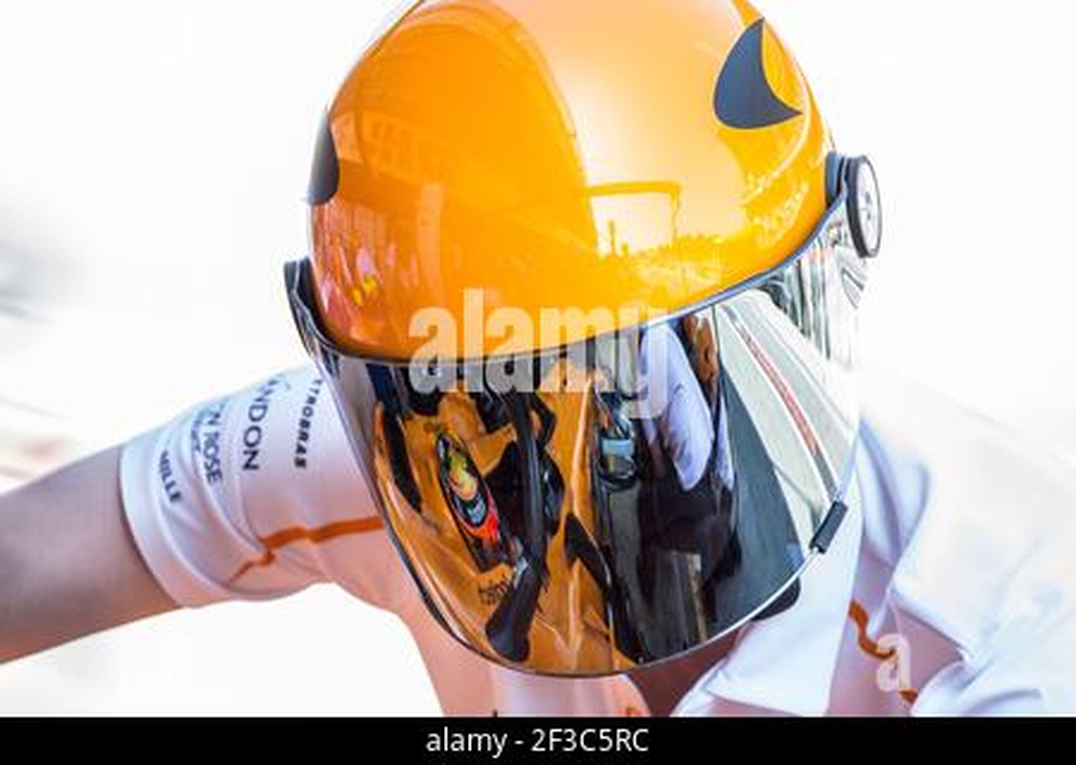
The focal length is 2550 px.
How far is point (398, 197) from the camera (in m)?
1.157
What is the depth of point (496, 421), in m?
1.157
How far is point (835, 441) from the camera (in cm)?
122.9
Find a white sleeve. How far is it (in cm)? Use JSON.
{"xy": [257, 500], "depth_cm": 142.0}
